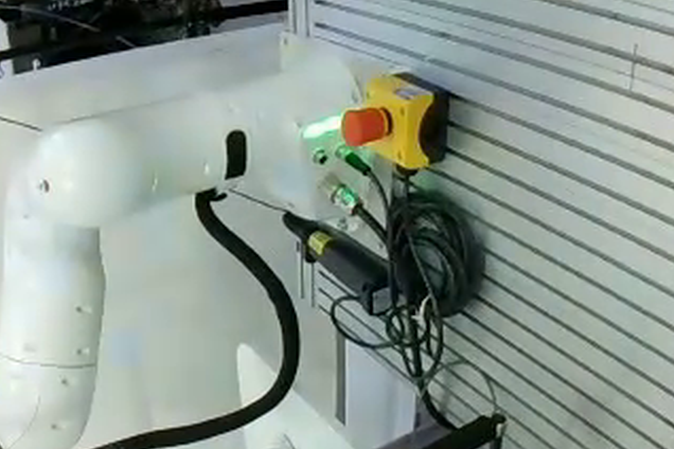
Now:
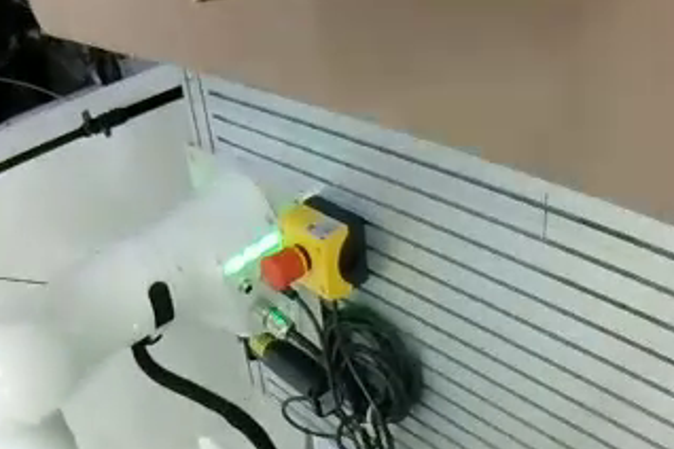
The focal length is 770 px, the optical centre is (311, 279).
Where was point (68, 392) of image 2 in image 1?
[129, 210]
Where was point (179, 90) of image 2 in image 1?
[283, 0]
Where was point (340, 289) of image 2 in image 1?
[416, 159]
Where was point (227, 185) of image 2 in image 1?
[317, 66]
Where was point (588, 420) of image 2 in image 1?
[653, 298]
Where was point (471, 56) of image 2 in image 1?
out of view
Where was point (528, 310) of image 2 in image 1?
[605, 174]
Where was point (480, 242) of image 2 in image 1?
[564, 104]
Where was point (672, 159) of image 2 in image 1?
out of view
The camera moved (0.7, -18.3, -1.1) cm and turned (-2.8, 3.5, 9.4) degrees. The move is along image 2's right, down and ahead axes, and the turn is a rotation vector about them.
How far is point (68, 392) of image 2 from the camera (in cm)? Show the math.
Match in image 1: (129, 210)
Lens distortion: too large to triangulate
Depth by eye ≈ 71.0 cm
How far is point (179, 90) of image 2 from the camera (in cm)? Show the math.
Match in image 1: (283, 0)
Lens distortion: too large to triangulate
Depth by eye ≈ 116.6 cm
